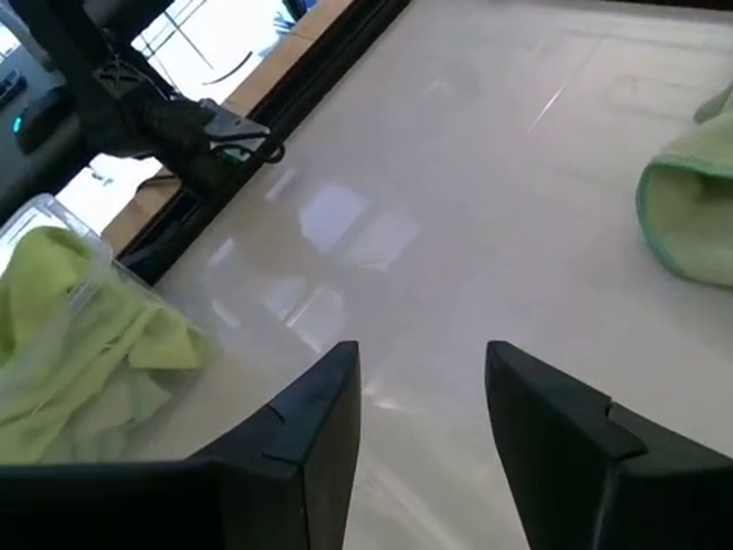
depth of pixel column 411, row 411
About 35.8 cm
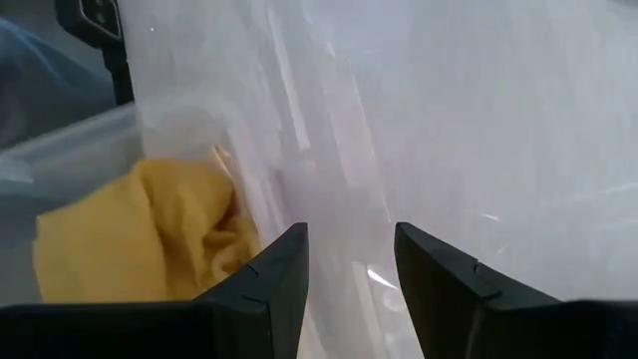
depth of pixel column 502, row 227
About 29.8 cm
